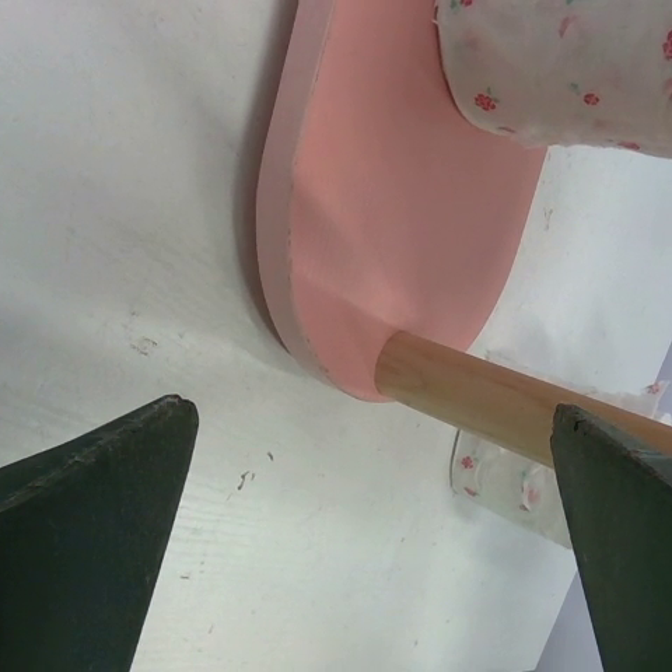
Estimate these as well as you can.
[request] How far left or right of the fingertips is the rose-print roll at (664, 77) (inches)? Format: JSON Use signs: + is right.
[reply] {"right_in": 3.5}
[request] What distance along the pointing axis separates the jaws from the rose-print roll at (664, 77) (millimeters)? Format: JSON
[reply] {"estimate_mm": 103}
